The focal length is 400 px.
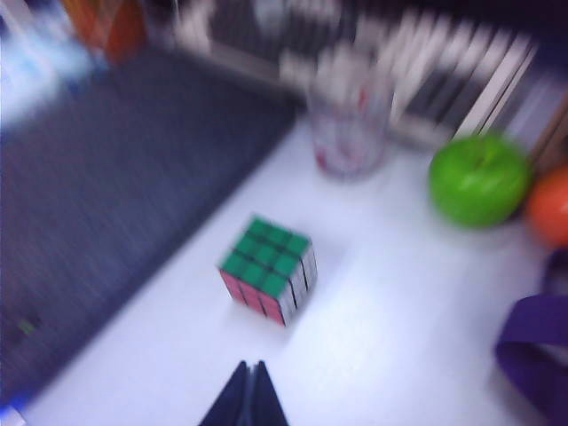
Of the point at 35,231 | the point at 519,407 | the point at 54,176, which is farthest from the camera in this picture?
the point at 54,176

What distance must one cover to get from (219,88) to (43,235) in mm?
260

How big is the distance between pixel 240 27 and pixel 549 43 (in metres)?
0.370

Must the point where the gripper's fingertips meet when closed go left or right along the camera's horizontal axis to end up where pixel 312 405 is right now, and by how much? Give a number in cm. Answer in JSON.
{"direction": "right", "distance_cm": 2.7}

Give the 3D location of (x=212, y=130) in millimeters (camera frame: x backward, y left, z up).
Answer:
(-468, 89, 94)

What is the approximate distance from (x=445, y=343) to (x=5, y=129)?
0.543 meters

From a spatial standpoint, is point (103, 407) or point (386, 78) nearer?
point (103, 407)

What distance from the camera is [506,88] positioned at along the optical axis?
40.9cm

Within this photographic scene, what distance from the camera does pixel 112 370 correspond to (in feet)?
1.134

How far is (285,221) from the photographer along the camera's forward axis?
1.351 ft

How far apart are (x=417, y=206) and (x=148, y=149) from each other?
0.303 metres

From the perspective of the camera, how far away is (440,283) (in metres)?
0.356

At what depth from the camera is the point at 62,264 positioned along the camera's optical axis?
38.4 cm

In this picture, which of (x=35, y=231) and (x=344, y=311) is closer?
(x=344, y=311)

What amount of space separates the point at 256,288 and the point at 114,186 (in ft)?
0.731

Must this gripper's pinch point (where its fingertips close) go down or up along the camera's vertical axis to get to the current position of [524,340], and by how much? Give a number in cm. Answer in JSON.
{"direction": "down", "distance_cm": 4.8}

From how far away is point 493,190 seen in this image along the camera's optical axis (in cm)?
32.9

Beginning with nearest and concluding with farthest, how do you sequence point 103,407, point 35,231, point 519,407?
1. point 519,407
2. point 103,407
3. point 35,231

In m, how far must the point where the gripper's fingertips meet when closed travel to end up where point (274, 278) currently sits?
0.218

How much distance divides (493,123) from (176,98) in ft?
1.193

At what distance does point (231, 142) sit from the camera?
1.489 ft

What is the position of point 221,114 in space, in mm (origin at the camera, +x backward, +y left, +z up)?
(-481, 81, 116)

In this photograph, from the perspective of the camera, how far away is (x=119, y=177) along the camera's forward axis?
17.49 inches

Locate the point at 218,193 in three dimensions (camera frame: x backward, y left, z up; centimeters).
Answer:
(-42.0, 7.3, 1.9)

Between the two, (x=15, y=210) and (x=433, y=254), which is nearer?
(x=433, y=254)

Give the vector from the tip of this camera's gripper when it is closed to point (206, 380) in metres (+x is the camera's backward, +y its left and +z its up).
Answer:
(-0.236, 0.059, -0.101)

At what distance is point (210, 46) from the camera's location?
1.781 feet
